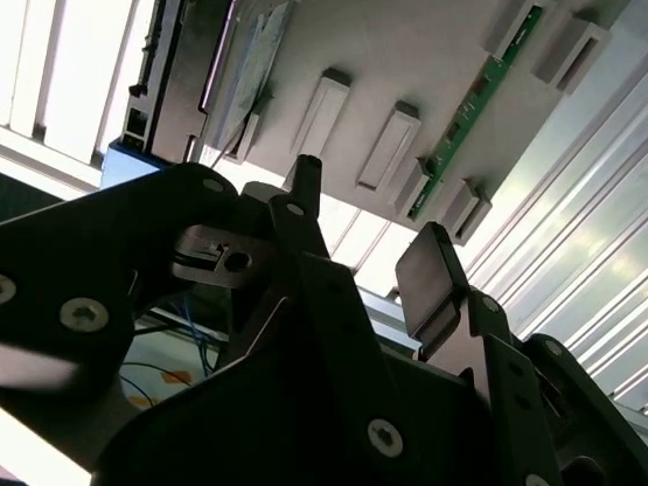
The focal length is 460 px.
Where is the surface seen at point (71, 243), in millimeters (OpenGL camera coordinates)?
(-41, 0, -76)

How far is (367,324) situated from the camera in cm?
8.2

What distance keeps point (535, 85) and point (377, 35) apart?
99mm

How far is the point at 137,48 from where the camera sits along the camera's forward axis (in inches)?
11.00

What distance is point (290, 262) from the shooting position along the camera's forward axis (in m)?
0.092

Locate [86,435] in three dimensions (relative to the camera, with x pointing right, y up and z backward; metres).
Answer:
(-0.032, -0.026, -0.062)

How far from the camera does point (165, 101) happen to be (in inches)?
5.48

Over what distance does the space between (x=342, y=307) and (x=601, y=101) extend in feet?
0.908

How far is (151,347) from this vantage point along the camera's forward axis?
1.399m

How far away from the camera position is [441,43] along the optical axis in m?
0.260

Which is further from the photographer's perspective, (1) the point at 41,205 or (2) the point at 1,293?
(1) the point at 41,205

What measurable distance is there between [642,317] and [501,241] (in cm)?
14.3

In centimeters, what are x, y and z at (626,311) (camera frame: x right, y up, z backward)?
(24.1, -5.5, -36.0)

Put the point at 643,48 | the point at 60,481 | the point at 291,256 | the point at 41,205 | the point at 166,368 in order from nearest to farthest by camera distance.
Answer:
1. the point at 60,481
2. the point at 291,256
3. the point at 643,48
4. the point at 41,205
5. the point at 166,368

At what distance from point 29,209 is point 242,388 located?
1.445m

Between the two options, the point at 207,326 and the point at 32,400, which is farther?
the point at 207,326

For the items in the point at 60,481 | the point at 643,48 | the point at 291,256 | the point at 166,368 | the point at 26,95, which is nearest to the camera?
the point at 60,481

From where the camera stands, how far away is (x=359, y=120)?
0.939 ft

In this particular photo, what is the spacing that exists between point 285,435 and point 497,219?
29.4 cm

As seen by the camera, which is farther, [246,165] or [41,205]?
[41,205]

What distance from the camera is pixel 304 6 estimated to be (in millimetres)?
254

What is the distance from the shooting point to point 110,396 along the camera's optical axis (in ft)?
0.221

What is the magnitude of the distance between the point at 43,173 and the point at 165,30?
9.87 inches
